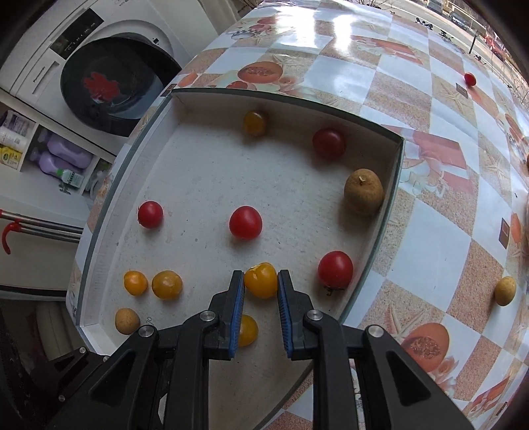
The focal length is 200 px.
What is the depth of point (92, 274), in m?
0.158
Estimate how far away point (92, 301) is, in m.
0.163
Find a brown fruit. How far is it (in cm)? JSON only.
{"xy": [362, 190], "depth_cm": 10.4}
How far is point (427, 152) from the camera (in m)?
0.117
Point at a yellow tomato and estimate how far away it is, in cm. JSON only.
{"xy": [261, 277], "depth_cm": 11.4}
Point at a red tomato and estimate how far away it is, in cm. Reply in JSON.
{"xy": [245, 221], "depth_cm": 12.4}
